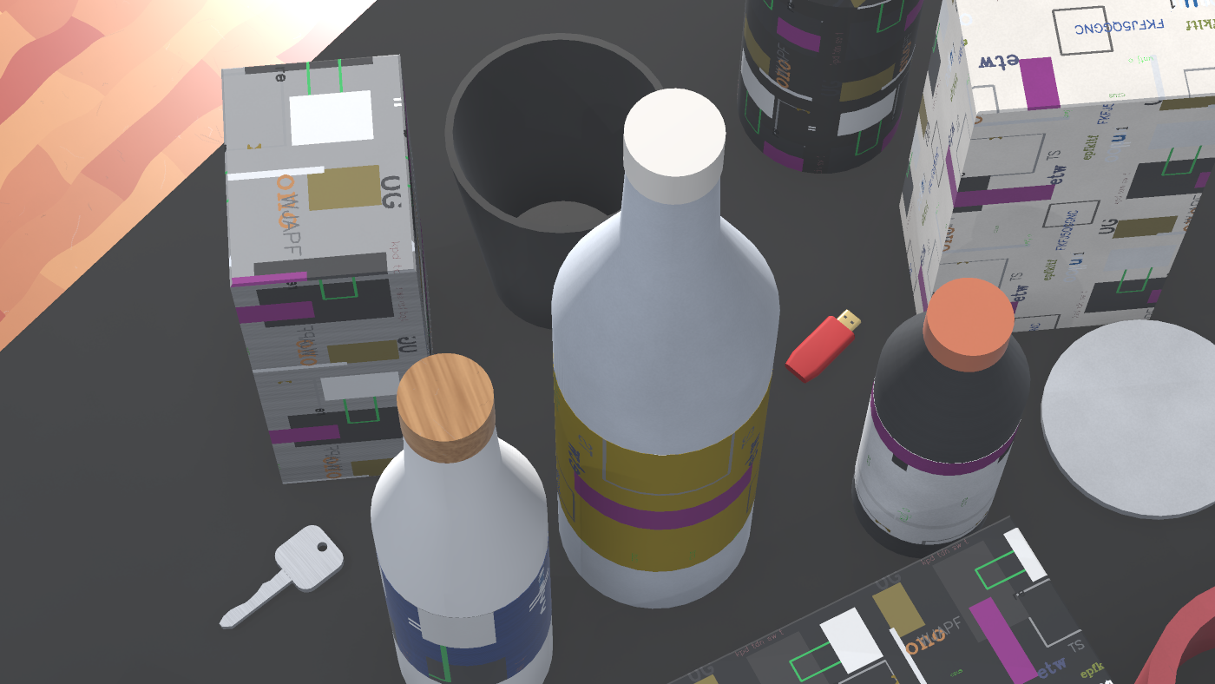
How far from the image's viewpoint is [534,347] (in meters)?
1.10

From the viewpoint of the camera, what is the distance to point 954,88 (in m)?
0.98

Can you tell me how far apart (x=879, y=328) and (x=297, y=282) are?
0.28m

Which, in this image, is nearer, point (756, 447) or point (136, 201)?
point (756, 447)

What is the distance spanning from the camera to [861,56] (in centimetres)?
104.6

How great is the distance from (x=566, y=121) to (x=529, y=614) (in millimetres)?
222

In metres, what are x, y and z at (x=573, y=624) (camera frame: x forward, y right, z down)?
(1.046, -0.013, 0.109)

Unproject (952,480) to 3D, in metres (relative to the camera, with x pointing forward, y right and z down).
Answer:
(0.988, 0.126, 0.051)

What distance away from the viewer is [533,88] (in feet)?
3.47

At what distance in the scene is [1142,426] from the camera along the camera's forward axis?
3.540ft

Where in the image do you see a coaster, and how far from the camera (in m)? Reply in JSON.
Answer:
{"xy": [1135, 418], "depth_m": 1.081}

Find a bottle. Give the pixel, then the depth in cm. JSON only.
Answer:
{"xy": [462, 536], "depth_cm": 88.5}

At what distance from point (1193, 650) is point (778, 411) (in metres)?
0.19

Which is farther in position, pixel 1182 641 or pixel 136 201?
pixel 136 201

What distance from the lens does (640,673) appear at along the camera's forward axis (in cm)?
103.8

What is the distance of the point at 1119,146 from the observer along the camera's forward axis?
0.97m

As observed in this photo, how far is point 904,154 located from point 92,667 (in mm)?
394

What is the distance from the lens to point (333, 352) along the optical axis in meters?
0.97

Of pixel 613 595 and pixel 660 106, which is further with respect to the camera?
pixel 613 595
